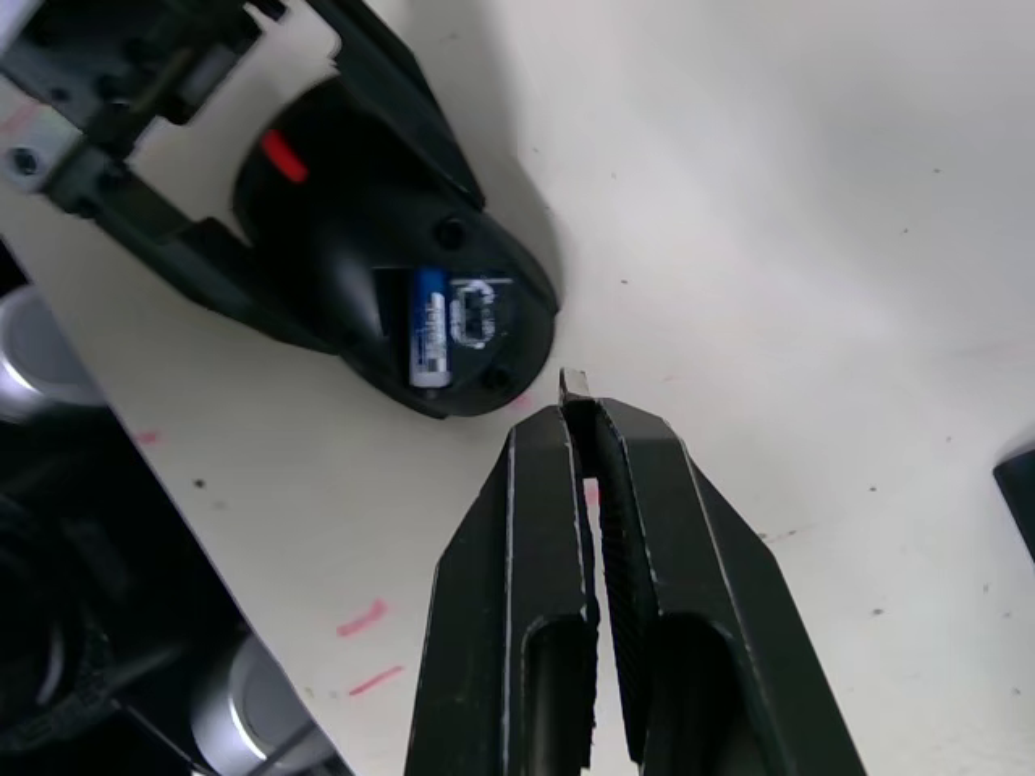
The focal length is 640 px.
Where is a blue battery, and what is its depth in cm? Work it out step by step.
Position in the image: (429, 322)
Endpoints: (430, 269), (430, 387)
Apparent span = 387 - 269 = 118 px
Real span: about 3.2 cm
Distance = focal length * real span / apparent span = 640 * 3.2 / 118 = 17.4 cm
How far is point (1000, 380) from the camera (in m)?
0.169
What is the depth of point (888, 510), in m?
0.177
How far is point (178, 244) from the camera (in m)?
0.159
